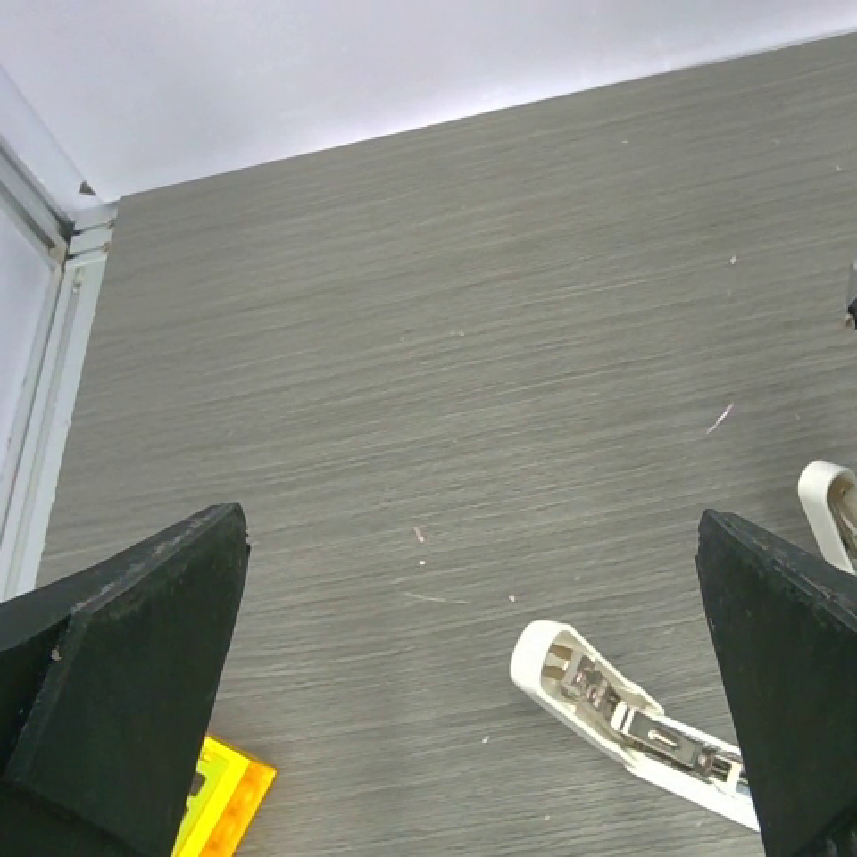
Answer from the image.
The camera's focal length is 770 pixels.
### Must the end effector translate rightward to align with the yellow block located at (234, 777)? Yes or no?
no

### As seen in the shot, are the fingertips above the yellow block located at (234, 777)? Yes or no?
yes

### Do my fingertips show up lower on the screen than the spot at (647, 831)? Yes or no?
no

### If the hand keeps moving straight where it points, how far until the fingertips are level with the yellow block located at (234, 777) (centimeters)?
2.5 centimetres

